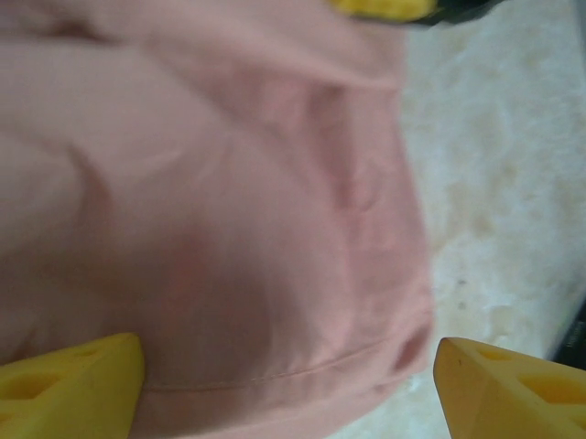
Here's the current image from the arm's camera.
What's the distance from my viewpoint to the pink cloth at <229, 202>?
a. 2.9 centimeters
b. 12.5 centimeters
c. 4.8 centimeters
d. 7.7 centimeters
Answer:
b
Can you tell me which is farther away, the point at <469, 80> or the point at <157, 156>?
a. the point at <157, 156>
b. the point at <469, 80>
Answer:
b
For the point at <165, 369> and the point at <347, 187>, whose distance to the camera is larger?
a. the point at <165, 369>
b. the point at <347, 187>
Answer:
b
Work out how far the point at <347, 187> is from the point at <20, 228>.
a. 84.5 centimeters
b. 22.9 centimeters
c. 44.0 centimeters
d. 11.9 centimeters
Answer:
d
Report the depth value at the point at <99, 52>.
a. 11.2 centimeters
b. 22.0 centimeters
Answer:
a
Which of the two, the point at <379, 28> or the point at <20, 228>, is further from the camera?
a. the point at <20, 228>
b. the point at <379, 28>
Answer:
b
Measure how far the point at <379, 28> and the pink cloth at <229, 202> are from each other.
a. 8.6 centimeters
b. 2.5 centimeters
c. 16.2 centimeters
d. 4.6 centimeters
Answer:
c
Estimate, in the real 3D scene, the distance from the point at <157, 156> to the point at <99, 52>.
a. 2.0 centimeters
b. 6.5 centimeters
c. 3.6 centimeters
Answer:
c
